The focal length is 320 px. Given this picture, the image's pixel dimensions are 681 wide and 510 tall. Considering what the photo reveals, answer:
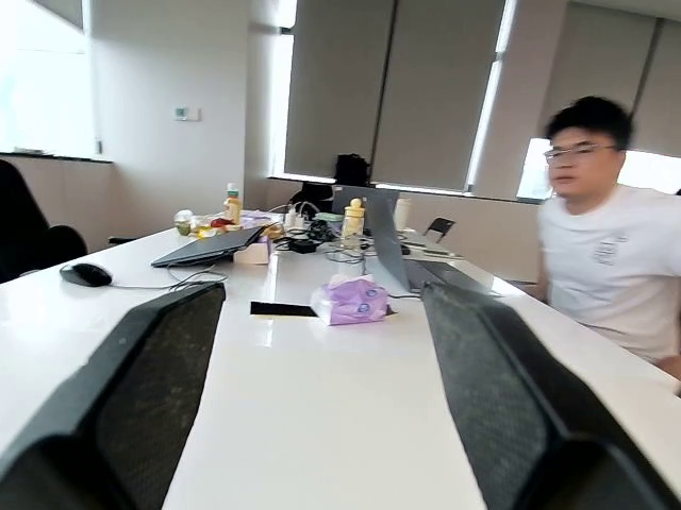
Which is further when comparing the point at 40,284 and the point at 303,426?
the point at 40,284

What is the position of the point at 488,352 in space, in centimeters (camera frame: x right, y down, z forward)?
(3.2, 1.6, 6.6)

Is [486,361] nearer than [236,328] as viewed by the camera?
Yes

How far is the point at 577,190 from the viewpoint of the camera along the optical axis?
823mm

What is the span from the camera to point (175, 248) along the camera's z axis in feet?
3.230

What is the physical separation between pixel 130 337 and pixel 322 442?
30.3 cm

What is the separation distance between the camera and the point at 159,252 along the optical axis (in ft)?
2.994

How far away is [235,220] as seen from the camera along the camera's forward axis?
4.102 feet

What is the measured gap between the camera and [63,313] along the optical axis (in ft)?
1.701

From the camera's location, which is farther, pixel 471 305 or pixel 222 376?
pixel 222 376

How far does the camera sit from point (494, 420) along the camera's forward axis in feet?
0.211

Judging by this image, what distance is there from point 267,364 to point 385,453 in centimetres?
19.3

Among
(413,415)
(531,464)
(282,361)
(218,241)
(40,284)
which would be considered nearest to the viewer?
(531,464)

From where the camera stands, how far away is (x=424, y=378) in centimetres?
44.8

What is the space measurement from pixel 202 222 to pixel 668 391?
51.42 inches

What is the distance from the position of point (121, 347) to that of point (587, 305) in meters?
1.149

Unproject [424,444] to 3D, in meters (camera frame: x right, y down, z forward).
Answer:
(0.096, 0.177, 0.334)

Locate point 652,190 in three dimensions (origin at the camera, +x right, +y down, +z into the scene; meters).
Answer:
(0.800, -0.206, 0.797)

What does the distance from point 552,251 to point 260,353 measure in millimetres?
913

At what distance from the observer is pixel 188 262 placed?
80.0 cm

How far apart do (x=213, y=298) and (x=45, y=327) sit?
541 millimetres

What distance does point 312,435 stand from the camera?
0.331 meters

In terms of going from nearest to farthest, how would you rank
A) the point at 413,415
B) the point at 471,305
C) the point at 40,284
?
the point at 471,305
the point at 413,415
the point at 40,284
